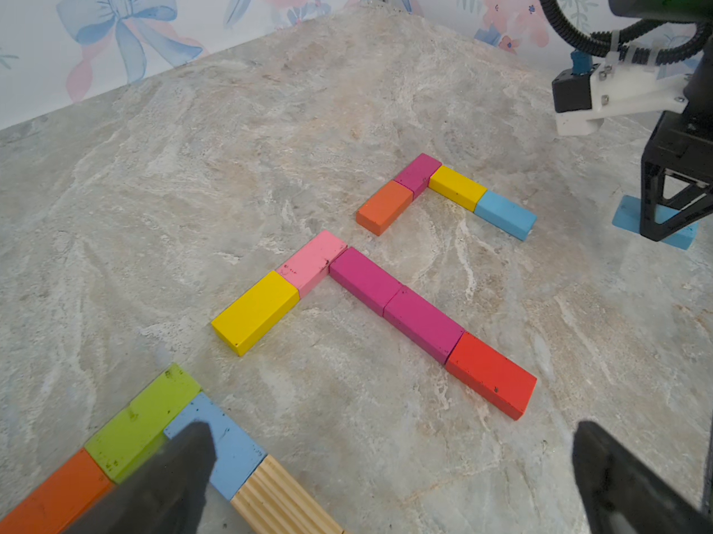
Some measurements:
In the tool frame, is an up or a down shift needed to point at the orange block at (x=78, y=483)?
The gripper should go down.

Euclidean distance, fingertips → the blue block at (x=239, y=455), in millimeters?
roughly 181 millimeters

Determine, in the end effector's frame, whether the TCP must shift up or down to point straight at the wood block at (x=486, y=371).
It's down.

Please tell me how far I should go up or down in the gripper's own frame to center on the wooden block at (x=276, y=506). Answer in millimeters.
Move the gripper 143 millimeters down.

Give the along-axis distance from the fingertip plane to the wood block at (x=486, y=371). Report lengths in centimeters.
13.6 centimeters in the pointing direction.

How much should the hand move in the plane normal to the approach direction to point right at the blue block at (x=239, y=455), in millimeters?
Move 93 millimeters left and 133 millimeters down.

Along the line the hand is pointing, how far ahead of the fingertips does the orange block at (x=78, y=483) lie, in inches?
2.5 inches from the fingertips.

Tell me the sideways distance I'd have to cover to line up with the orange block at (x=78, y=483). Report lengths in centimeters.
17.8 centimeters left or so.

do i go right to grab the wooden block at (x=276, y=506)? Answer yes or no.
No

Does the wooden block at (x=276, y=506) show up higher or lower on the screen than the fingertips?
In the picture, the wooden block at (x=276, y=506) appears lower than the fingertips.

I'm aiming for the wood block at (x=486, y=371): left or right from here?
Right!

